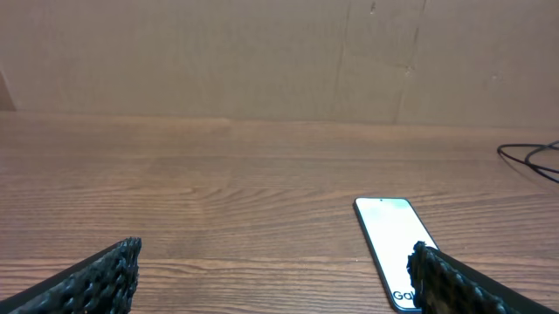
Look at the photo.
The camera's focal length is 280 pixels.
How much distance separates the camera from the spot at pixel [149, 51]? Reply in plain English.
Somewhere near 52.6 cm.
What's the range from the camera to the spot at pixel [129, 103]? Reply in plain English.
Roughly 57.2 cm from the viewpoint.
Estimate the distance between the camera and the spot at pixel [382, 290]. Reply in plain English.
I'd say 27.4 cm.
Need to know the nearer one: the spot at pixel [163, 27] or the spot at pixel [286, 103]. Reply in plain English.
The spot at pixel [163, 27], it seems.
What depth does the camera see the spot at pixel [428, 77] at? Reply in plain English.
I'd say 58.3 cm.
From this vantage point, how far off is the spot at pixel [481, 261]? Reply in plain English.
Estimated at 31.1 cm.
